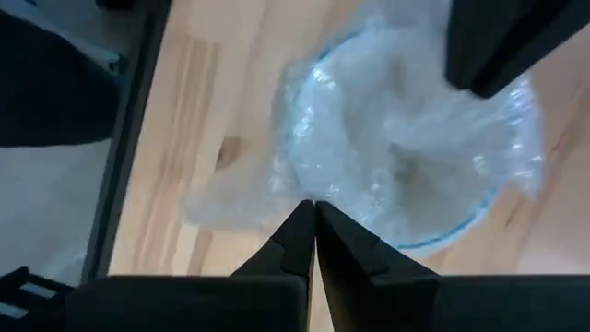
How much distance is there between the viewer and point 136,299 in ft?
0.111

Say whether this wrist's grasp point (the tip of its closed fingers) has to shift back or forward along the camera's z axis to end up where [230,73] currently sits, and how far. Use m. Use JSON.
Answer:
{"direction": "forward", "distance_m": 0.093}

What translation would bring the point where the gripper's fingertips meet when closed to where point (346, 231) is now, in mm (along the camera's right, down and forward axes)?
(3, -1, -29)

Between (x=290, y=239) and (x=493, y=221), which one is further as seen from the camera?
(x=493, y=221)

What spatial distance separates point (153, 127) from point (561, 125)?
0.918 ft

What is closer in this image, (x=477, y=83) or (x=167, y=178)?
(x=477, y=83)

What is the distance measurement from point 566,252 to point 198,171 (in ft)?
0.896

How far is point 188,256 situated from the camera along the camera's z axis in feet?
0.744

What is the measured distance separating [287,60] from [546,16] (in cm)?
14.3

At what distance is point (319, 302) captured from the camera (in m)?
0.232

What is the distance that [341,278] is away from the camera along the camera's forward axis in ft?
0.241

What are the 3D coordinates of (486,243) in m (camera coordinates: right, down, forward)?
(0.140, 0.056, 0.217)

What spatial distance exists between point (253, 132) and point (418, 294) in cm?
18.1

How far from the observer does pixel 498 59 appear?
0.092 meters

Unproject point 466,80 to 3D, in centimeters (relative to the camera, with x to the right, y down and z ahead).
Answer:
(5.7, -2.9, 9.9)

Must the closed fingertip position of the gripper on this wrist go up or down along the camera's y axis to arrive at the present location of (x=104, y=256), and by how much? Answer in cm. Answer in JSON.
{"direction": "down", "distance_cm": 5.0}

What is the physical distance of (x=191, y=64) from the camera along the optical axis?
201 millimetres

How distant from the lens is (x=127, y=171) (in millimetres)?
212

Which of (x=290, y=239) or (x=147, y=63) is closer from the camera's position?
(x=290, y=239)

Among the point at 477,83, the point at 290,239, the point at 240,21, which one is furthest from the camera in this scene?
the point at 240,21

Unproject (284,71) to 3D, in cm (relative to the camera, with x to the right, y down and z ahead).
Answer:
(-0.7, -6.4, 20.1)

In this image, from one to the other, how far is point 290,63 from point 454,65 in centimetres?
12.0

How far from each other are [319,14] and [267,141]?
0.295ft

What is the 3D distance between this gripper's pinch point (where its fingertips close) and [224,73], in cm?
13.7

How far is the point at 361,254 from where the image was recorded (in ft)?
0.219

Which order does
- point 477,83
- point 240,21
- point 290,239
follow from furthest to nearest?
point 240,21
point 477,83
point 290,239

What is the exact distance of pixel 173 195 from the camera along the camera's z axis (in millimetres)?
219
